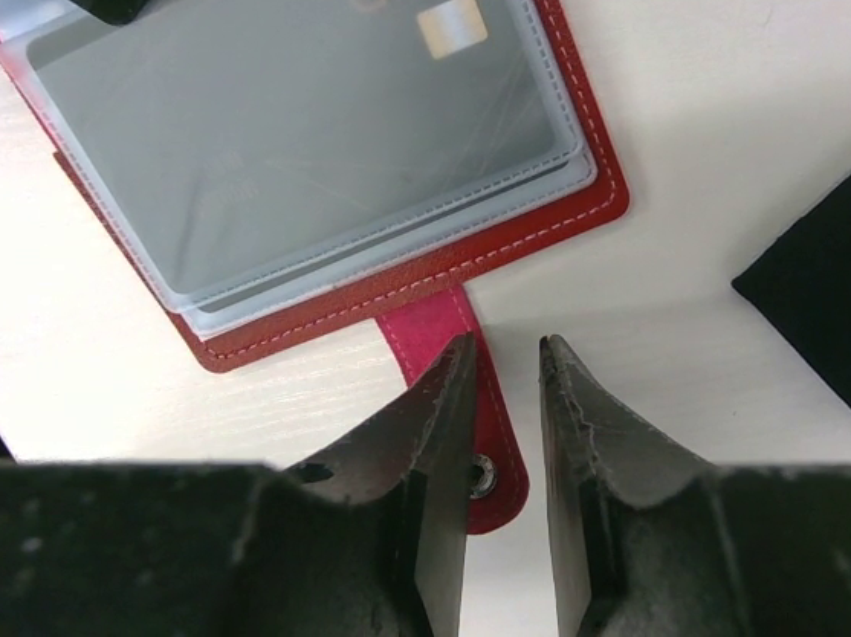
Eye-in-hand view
Q: Which side of the image should the card holder located at (294, 278) move toward to become horizontally centred?
A: Right
Q: Direction check: does moving the grey VIP credit card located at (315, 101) to the gold chip mean going left or right in the image?
A: Right
Q: moving the gripper 5 centimetres forward: do the fingertips end up past the grey VIP credit card?
A: Yes
Q: If the robot picked up the card holder located at (294, 278), which way would it have to carry it in the image to reach the gold chip, down or up?
A: Up
Q: Is it true that advancing the gripper 1 centimetre would make its fingertips overshoot the gold chip?
A: No
Q: Relative to where the card holder located at (294, 278) is in the frame, is the grey VIP credit card up or down?
A: Up
